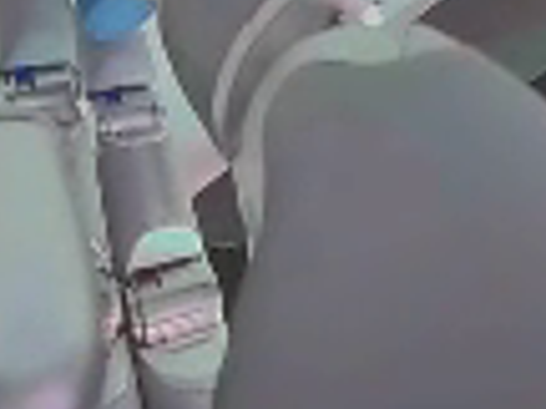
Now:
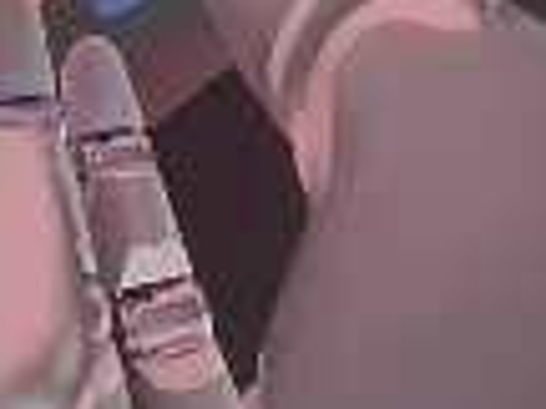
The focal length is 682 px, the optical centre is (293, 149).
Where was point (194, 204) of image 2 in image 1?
hidden
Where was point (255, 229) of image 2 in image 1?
out of view
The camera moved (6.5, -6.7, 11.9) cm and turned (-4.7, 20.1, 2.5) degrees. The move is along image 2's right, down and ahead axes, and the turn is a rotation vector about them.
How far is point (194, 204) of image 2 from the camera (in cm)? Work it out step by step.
Match in image 1: hidden, so can't triangulate
Estimated depth ≈ 69.1 cm
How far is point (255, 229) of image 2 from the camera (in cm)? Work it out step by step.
Match in image 1: out of view, so can't triangulate
Estimated depth ≈ 69.1 cm
